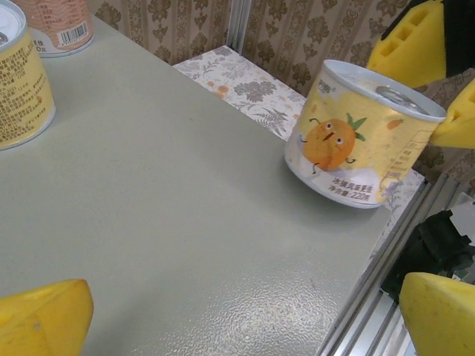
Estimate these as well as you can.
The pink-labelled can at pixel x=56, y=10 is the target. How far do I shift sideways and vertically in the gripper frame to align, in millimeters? The in-plane displacement from the gripper axis to the pink-labelled can at pixel x=56, y=10 amounts to 143 millimeters to the left and 85 millimeters up.
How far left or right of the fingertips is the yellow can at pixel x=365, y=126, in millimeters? For the fingers to line up with the yellow can at pixel x=365, y=126, the hand should shift 62 millimeters to the right.
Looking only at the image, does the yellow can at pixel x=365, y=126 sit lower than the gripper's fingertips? No.
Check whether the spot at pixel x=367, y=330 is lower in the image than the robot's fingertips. Yes.
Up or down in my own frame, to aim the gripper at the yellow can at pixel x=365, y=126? To aim directly at the yellow can at pixel x=365, y=126, the end effector must shift, in its own frame, up.
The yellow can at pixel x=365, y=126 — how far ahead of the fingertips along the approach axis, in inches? The approach-axis offset between the TCP and the yellow can at pixel x=365, y=126 is 3.3 inches.
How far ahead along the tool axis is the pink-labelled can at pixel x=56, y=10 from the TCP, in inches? In the pointing direction, the distance still to close between the jaws and the pink-labelled can at pixel x=56, y=10 is 7.7 inches.
